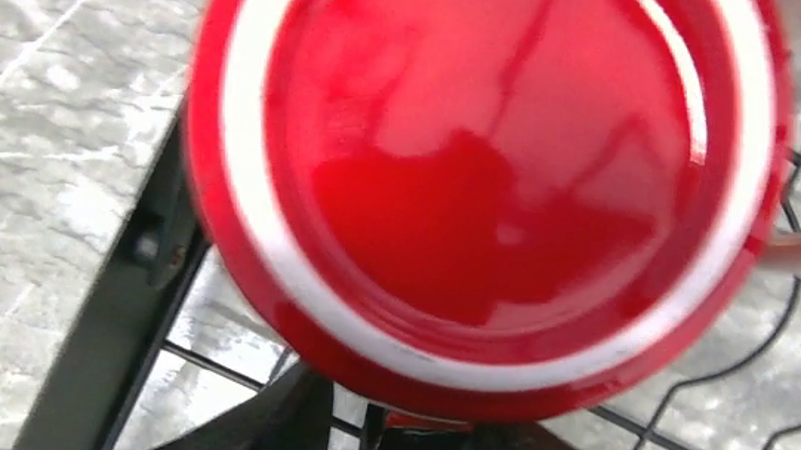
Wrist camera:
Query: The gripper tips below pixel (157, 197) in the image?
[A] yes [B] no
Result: A
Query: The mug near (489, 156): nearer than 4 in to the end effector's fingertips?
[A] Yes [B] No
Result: A
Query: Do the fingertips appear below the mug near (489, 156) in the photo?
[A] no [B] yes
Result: B
